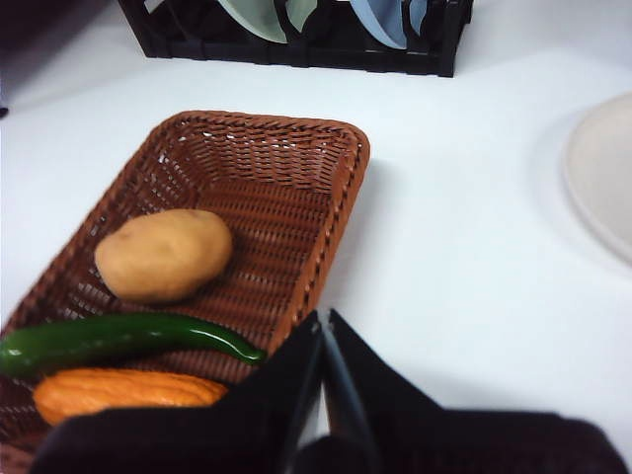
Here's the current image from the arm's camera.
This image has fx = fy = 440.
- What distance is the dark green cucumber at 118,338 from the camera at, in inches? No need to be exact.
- I'd estimate 11 in.
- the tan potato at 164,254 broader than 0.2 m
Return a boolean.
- False
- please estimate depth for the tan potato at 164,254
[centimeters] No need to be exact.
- Roughly 30 cm from the viewpoint.
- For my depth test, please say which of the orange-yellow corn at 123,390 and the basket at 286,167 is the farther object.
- That's the basket.
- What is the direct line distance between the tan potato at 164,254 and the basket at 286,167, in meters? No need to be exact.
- About 0.14 m, straight-line.
